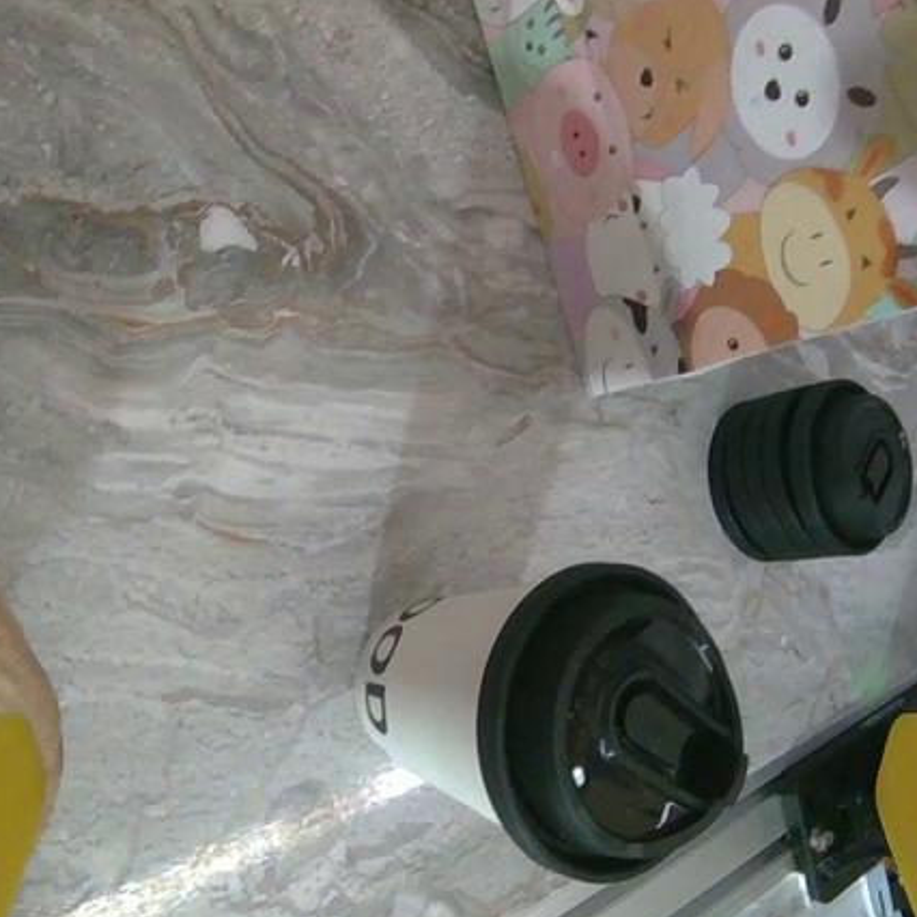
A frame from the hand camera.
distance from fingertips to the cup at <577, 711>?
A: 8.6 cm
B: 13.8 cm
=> B
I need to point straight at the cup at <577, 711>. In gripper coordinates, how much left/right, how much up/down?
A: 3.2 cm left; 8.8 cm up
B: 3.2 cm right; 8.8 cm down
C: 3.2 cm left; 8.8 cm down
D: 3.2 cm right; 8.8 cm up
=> B
